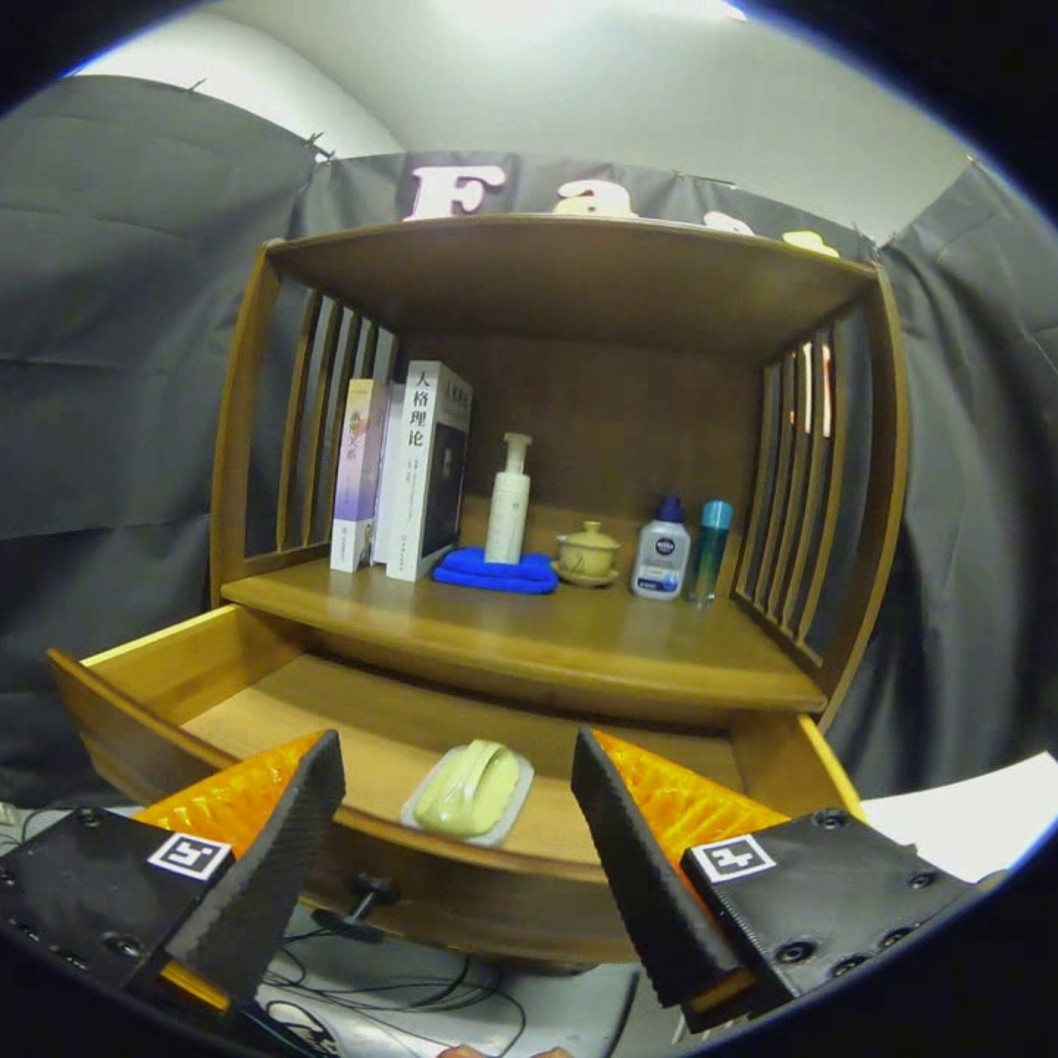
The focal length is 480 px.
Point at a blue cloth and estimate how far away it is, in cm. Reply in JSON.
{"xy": [528, 578], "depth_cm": 51.3}
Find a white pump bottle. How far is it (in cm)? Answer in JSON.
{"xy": [509, 482], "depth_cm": 56.0}
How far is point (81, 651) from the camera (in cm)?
66.7
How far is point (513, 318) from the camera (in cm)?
53.4
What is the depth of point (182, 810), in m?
0.080
